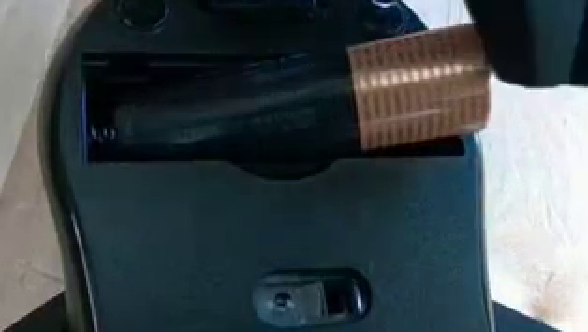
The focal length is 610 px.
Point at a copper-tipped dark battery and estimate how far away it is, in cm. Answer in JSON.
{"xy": [394, 92], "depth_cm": 7.5}
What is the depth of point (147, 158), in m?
0.078
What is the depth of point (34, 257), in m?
0.103
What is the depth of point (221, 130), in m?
0.077
